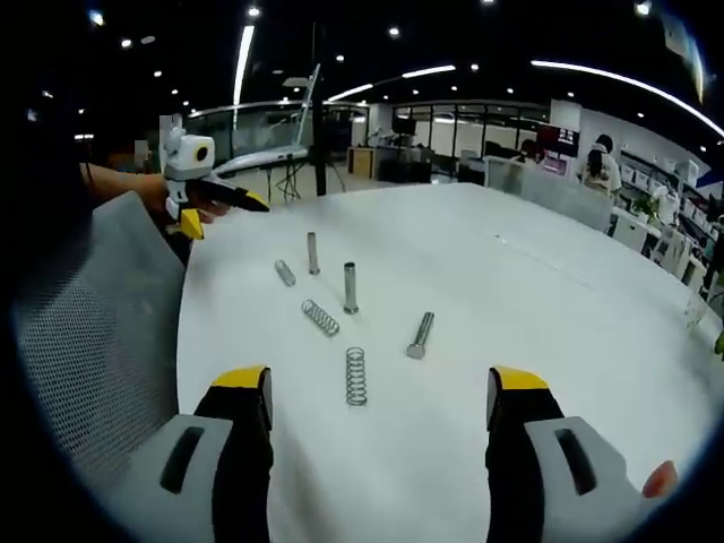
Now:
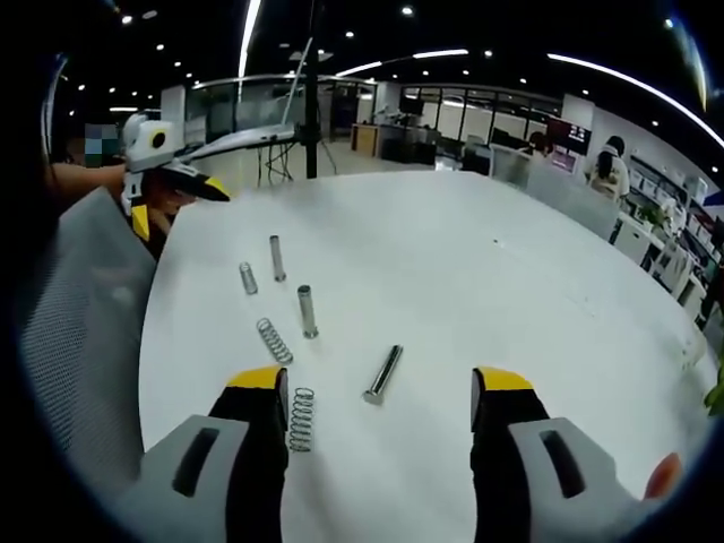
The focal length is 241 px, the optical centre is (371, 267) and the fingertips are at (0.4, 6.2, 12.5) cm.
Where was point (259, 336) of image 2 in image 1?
[304, 315]
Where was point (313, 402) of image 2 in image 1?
[364, 359]
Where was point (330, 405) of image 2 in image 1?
[379, 361]
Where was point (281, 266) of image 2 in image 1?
[316, 261]
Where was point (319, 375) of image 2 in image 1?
[365, 339]
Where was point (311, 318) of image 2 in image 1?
[353, 295]
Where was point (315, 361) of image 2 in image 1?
[359, 329]
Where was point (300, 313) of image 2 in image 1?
[342, 292]
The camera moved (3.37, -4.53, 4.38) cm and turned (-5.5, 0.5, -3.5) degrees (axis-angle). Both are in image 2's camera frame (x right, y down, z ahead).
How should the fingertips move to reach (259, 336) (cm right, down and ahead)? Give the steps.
Same point in image 1: (304, 315)
Lens distortion: too large to triangulate
Depth ≈ 21.6 cm
Right of the camera ≈ -11.2 cm
Down from the camera ≈ 6.9 cm
Offset = (right, down, depth) - fingertips = (-11.2, 6.9, 21.6) - (0.4, 6.2, 12.5) = (-11.6, 0.7, 9.1) cm
Between the fingers? no
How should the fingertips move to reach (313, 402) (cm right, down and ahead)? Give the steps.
Same point in image 1: (364, 359)
Lens distortion: too large to triangulate
Depth ≈ 16.8 cm
Right of the camera ≈ -4.6 cm
Down from the camera ≈ 10.8 cm
Offset = (right, down, depth) - fingertips = (-4.6, 10.8, 16.8) - (0.4, 6.2, 12.5) = (-5.0, 4.6, 4.3) cm
Between the fingers? no
